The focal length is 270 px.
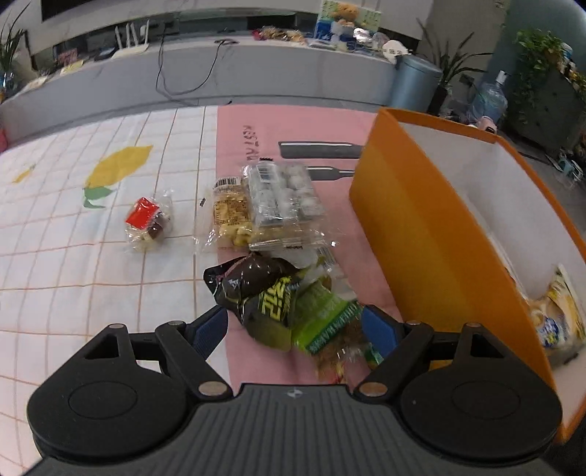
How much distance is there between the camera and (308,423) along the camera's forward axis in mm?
50

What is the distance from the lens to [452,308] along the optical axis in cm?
15.7

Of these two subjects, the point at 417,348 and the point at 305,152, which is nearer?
the point at 417,348

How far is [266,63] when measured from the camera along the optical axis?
1.138 m

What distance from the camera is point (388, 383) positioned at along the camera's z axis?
0.061m

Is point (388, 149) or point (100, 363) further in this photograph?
point (388, 149)

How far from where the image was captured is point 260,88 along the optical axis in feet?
4.094

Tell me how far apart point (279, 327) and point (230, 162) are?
0.222 m

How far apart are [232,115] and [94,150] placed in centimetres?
22.1

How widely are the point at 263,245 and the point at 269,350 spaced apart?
3.12 inches

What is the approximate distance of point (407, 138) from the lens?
18.6 centimetres

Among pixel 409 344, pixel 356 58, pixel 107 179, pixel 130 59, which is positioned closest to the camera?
pixel 409 344

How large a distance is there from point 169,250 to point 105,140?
0.255m

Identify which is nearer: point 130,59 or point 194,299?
point 194,299

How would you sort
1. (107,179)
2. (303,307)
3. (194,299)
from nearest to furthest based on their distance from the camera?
(303,307)
(194,299)
(107,179)

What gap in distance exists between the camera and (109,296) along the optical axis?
0.635 ft

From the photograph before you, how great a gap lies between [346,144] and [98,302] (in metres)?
0.360

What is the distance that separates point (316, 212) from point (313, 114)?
28.3 cm

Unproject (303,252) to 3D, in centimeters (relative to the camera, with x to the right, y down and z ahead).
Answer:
(0.8, 0.5, 21.3)

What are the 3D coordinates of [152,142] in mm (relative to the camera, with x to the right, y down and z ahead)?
(-195, -143, 323)

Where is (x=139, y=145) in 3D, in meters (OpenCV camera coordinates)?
(-0.213, -0.140, 0.317)

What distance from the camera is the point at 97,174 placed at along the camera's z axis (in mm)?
276

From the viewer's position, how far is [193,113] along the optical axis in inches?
14.90
